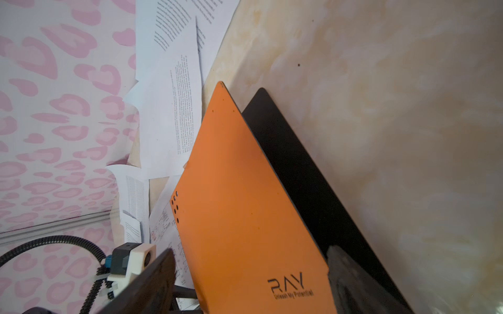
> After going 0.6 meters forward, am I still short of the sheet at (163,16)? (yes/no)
No
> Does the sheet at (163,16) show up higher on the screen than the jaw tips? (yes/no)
Yes
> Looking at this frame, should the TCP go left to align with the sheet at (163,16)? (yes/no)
Yes
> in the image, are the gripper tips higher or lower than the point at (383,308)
Higher
